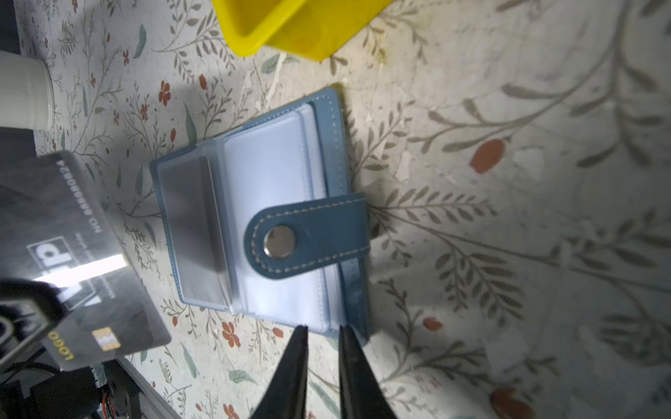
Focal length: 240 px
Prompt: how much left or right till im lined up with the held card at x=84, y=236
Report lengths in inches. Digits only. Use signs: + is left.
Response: 3.8

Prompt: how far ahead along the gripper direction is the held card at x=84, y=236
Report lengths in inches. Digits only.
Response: 0.6

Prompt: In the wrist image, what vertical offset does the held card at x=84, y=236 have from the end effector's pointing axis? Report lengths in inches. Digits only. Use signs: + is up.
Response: 1.4

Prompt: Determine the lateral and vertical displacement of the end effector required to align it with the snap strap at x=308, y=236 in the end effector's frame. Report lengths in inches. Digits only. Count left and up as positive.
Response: [0.2, 1.8]

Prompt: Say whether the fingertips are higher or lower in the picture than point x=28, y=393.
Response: higher

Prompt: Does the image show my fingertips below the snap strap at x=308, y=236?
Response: yes

